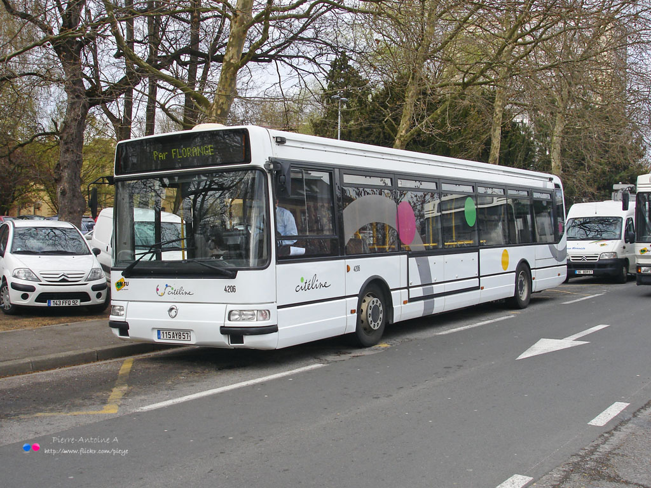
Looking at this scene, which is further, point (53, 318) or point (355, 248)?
point (53, 318)

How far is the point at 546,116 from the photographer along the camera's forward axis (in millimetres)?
19641

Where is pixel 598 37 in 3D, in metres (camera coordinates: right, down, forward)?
(7.18, -5.42, 17.38)

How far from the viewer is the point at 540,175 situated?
16.0 m

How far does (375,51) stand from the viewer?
48.4 ft

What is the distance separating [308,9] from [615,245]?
1265 centimetres

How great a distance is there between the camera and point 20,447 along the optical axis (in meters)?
5.22

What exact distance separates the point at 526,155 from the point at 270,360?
3295 centimetres

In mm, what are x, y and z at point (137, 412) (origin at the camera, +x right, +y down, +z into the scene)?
(-1767, 1581, 6215)

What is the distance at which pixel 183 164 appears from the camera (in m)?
8.23

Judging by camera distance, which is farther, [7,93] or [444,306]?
[7,93]

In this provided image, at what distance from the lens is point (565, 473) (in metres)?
4.55

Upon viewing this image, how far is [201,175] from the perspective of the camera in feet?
26.6

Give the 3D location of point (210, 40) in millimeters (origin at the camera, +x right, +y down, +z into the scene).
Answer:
(-2706, -4779, 15500)

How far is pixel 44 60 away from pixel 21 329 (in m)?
6.56

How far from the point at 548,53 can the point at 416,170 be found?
350 inches

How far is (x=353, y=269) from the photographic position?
9.19 m

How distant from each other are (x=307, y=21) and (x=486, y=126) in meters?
15.8

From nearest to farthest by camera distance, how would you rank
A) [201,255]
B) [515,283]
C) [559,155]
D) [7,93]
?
[201,255] → [515,283] → [7,93] → [559,155]

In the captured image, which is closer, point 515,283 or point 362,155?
point 362,155

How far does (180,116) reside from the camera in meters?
15.4

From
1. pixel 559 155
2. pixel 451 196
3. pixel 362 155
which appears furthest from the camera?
pixel 559 155

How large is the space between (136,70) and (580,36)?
1068cm
